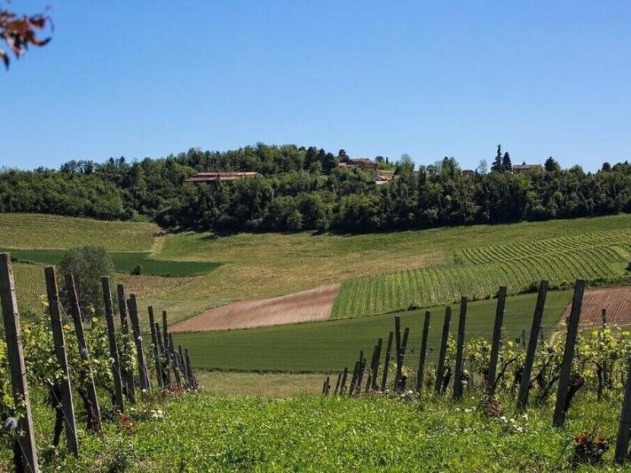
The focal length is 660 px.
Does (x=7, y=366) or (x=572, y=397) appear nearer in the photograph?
(x=7, y=366)

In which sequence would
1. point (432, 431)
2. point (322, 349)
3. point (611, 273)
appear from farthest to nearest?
point (611, 273) → point (322, 349) → point (432, 431)

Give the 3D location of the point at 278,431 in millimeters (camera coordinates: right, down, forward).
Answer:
(-553, 2900, 9819)

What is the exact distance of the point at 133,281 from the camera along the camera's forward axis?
3120 inches

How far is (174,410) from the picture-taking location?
43.0ft

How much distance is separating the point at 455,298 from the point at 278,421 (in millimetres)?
46026

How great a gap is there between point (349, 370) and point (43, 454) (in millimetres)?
25466

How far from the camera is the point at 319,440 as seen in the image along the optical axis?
886 centimetres

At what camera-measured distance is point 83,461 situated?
8.77 meters

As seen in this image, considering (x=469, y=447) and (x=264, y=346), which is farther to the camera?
(x=264, y=346)

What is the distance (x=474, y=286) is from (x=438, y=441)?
52.4m

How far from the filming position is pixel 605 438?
7.71m

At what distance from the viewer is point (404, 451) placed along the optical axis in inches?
317

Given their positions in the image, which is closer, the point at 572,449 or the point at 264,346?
the point at 572,449

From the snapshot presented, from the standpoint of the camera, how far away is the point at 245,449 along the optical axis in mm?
8511

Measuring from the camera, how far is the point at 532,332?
1135 cm

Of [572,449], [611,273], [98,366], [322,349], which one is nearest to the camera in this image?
[572,449]

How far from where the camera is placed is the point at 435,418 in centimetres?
1039

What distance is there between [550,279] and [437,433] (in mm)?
53061

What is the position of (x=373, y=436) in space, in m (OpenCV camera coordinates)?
(0.79, 2.73, 9.02)

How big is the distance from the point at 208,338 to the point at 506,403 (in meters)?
38.9

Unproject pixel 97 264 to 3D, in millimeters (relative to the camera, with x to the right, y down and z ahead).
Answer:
(-20842, 2630, 63336)

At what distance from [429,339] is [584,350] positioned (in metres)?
27.2
